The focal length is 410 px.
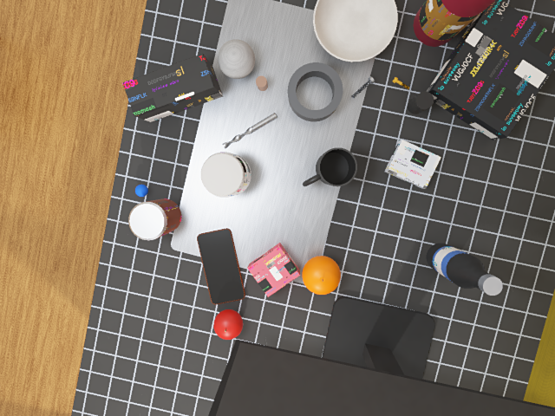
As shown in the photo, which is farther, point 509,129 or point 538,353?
point 538,353

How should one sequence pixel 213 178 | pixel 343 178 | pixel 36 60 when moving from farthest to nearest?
pixel 36 60, pixel 343 178, pixel 213 178

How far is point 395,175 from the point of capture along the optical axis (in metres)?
0.840

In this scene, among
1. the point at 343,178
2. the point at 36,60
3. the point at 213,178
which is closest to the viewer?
the point at 213,178

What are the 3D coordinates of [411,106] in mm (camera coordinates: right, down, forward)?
(267, -203, 817)

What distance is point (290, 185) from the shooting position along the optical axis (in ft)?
2.851

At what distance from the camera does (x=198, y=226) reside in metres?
0.885

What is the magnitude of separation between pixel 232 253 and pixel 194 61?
15.41 inches

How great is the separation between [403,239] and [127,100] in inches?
50.43

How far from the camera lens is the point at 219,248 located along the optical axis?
878mm

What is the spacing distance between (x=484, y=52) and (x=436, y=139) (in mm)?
181

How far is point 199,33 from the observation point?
0.854m

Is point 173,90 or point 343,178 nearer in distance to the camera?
point 173,90

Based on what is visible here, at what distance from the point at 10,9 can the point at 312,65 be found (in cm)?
151.5

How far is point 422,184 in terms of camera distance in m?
0.830

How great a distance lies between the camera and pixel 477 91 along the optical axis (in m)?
0.781

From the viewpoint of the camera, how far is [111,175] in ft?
5.523

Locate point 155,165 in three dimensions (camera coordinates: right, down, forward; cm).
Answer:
(-26.1, -9.2, 87.9)

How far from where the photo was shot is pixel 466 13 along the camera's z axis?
2.180 ft

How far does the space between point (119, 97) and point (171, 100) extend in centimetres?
101.6

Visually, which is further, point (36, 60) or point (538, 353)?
point (36, 60)

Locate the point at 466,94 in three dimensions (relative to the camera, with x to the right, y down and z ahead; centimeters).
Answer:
(36.2, -21.8, 78.2)

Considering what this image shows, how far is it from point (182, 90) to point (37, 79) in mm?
1235
